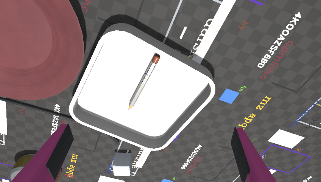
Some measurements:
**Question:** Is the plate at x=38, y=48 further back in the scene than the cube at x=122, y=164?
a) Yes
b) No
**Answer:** b

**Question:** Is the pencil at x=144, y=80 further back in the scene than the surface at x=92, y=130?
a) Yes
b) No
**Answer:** b

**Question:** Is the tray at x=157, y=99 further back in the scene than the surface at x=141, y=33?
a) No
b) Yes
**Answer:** b

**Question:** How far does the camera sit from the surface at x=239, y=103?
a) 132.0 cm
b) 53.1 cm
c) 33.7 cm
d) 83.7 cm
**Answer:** c

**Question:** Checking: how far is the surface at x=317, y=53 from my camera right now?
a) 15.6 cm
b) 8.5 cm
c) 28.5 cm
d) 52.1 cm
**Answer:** c

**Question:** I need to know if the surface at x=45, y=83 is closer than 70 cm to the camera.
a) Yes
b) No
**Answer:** a

